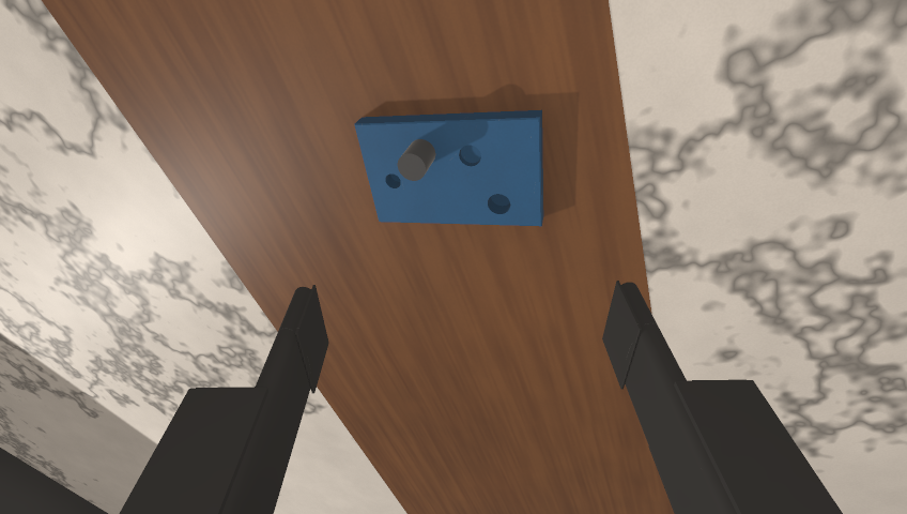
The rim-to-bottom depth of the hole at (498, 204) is 0.3 inches.
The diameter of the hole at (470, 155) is 0.4 inches.
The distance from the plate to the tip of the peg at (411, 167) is 0.5 inches.
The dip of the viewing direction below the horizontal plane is 51 degrees.
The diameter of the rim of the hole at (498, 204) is 0.4 inches.
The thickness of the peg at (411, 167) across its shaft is 0.5 inches.
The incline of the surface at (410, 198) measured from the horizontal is 0 degrees.
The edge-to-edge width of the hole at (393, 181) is 0.3 inches.
